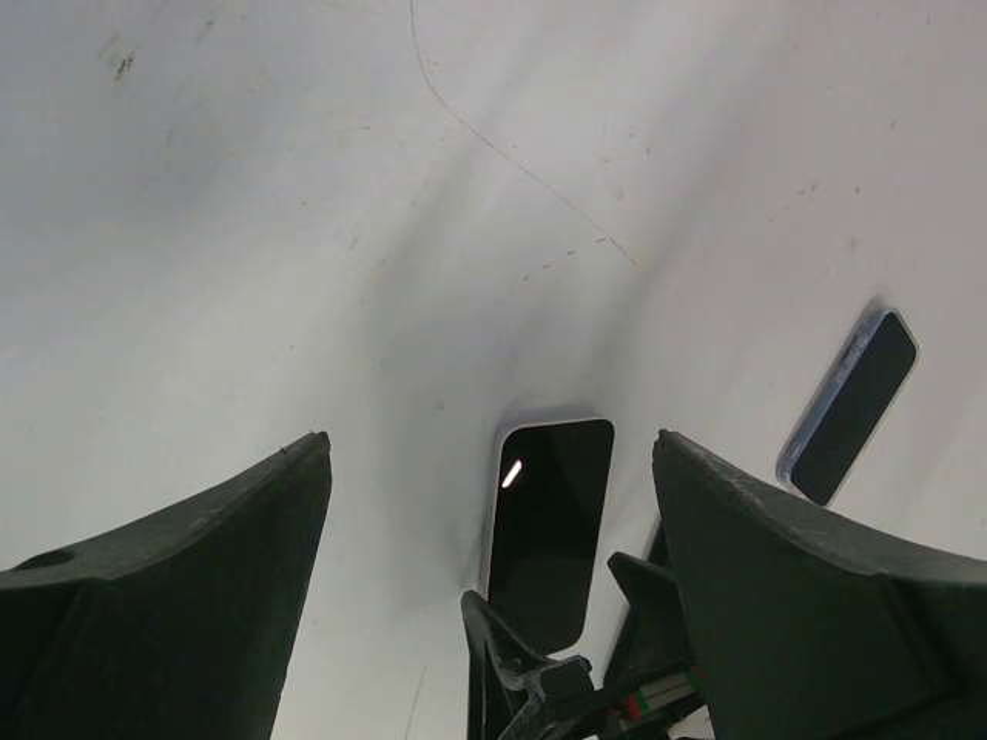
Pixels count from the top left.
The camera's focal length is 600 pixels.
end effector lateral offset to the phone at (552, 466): 30 mm right.
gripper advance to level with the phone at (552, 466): 82 mm.
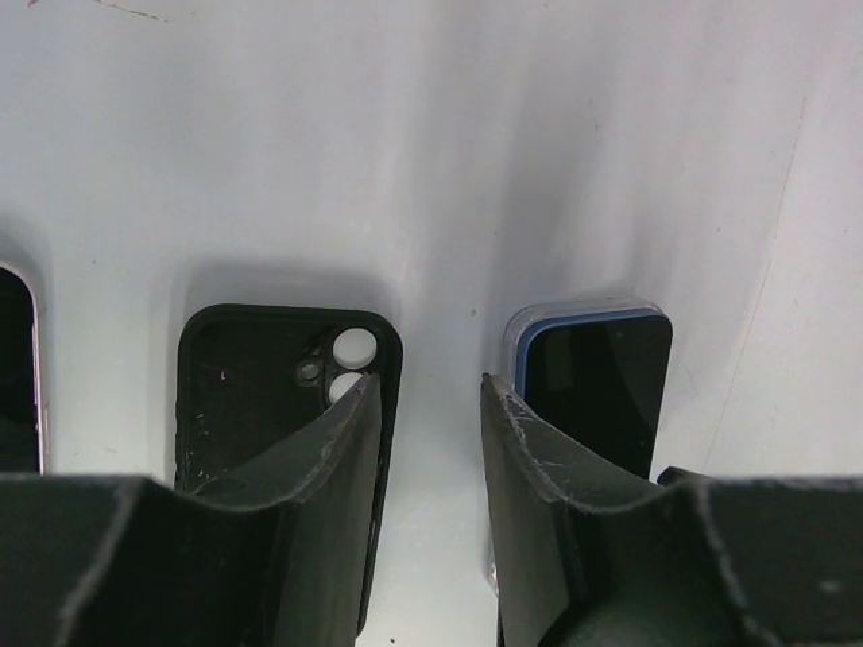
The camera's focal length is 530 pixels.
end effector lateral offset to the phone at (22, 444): 128 mm left.
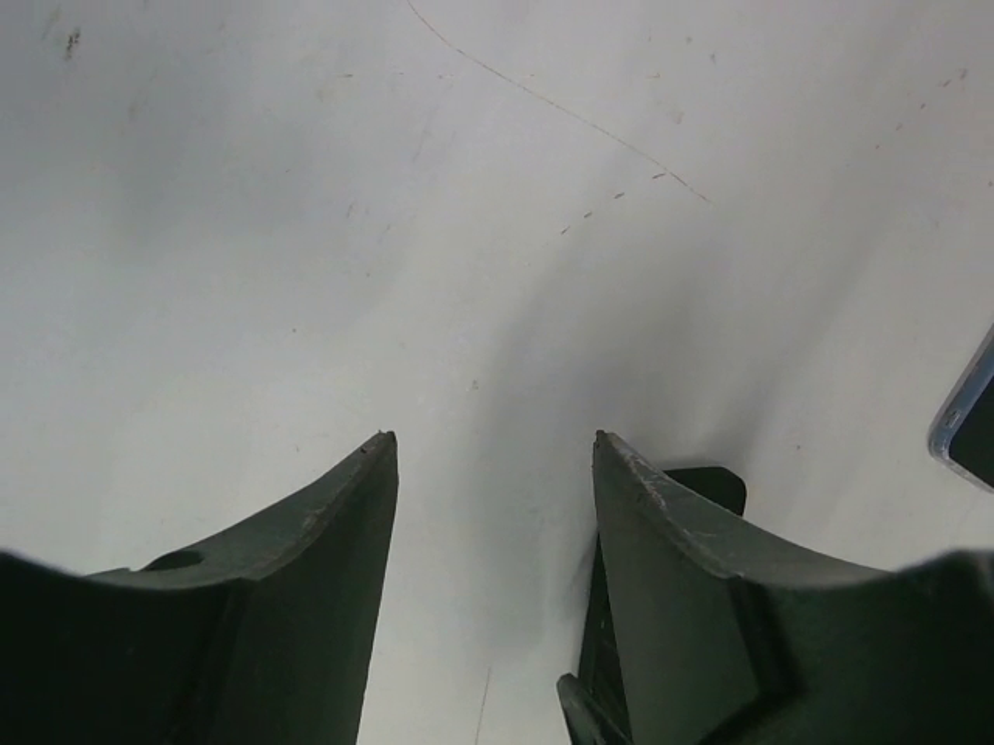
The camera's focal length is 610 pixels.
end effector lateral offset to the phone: 267 mm right.
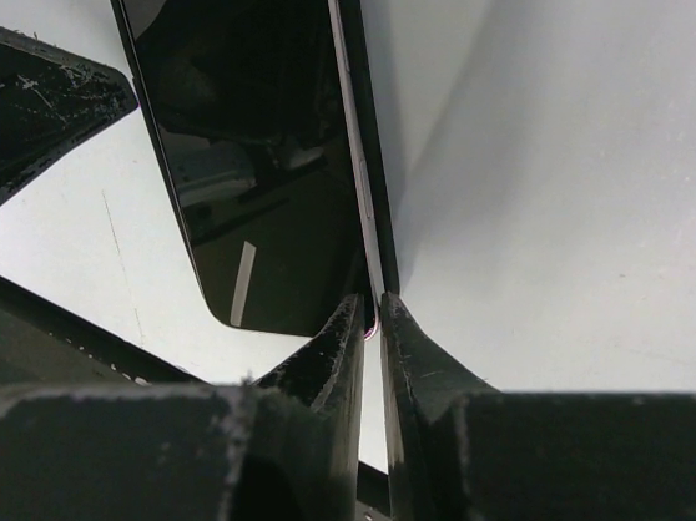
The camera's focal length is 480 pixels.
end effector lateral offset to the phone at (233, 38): 37 mm left.
